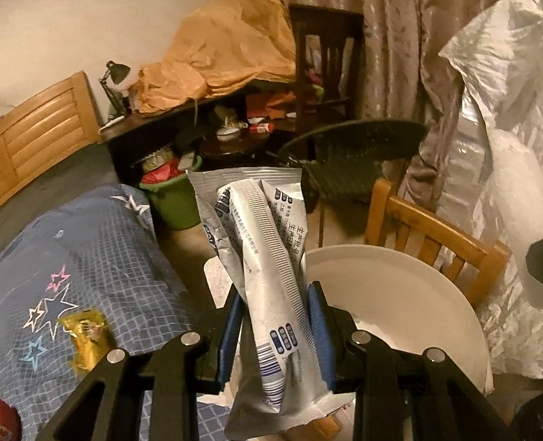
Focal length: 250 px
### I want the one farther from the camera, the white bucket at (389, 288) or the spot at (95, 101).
the spot at (95, 101)

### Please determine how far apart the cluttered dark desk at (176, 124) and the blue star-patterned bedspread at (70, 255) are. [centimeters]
94.2 centimeters

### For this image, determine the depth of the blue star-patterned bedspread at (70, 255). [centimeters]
38.8 centimeters

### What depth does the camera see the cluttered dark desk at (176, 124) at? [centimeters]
114.7 centimeters

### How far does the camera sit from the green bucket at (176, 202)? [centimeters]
117.1 centimeters

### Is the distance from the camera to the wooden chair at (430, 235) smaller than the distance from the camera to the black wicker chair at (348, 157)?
yes

